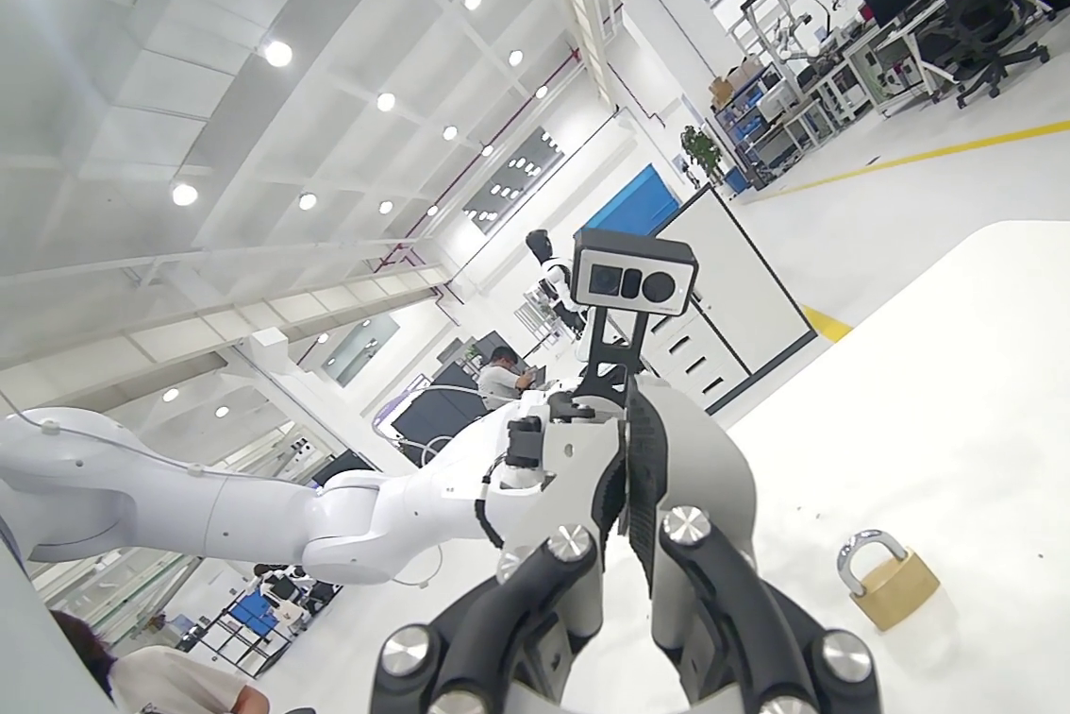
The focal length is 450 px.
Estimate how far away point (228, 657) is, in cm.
491.9
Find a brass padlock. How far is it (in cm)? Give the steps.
Location: (903, 583)
Opposite edges: (853, 601), (908, 551)
Size in the image = sqrt((908 - 853)^2 + (601 - 551)^2) = 74 px
Physical size: about 4.2 cm
Distance from the camera = focal length * physical size / size in the image = 450 * 4.2 / 74 = 25.5 cm
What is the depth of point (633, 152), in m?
6.18
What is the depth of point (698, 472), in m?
0.11
